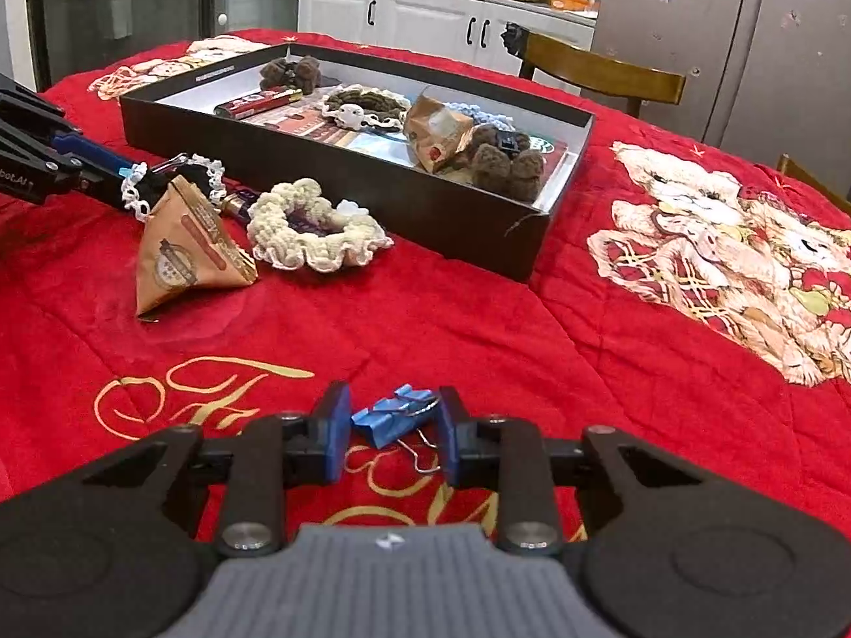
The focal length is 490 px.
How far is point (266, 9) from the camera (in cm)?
201.8
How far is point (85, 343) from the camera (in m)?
0.177
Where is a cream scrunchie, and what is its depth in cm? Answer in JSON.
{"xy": [354, 242], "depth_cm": 22.1}
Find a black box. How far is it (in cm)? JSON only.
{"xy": [495, 233], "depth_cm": 22.7}
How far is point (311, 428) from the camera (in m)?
0.099
